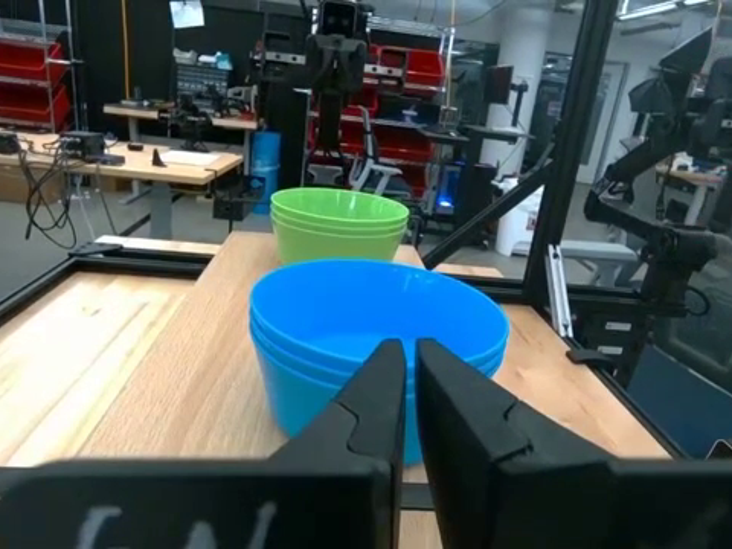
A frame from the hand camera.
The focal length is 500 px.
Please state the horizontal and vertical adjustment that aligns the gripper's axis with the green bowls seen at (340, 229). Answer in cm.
left: 3 cm, down: 4 cm

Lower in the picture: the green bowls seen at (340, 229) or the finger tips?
the finger tips

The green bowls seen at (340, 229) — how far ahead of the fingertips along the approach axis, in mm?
about 266 mm

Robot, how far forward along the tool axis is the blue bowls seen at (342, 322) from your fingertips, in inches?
about 6 in

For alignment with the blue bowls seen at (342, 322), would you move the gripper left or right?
left

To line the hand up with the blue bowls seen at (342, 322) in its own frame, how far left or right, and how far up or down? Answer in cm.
left: 2 cm, down: 6 cm

